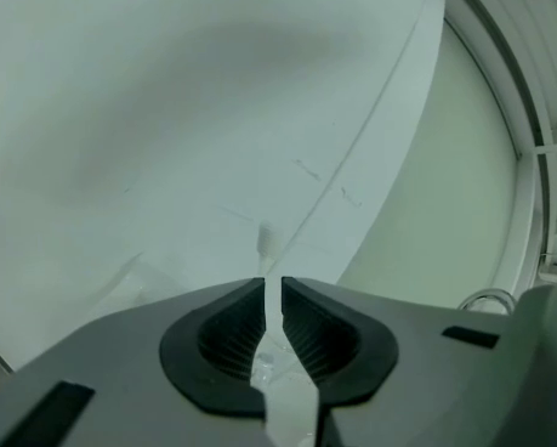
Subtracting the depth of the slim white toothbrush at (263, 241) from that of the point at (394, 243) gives 26.9 centimetres.
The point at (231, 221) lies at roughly 20.6 centimetres from the camera.
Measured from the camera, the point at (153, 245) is 18.9 centimetres away.
